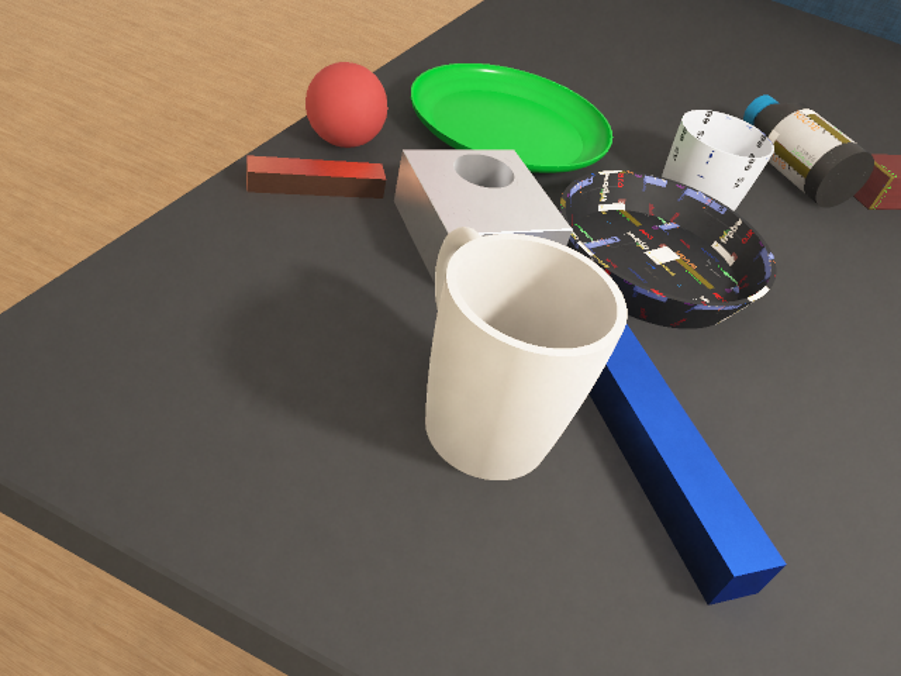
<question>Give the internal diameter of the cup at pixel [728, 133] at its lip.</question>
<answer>6.8 cm</answer>
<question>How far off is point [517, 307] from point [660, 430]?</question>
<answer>9.0 cm</answer>
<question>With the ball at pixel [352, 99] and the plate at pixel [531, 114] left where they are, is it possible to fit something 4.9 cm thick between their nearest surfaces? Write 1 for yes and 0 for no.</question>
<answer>0</answer>
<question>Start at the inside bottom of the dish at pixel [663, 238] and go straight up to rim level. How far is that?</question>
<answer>2.4 cm</answer>
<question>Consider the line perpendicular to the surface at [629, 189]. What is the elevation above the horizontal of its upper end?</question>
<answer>22°</answer>
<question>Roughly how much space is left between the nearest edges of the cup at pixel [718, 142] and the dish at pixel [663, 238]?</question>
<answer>1.9 cm</answer>
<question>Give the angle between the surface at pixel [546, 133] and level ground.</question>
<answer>0°</answer>
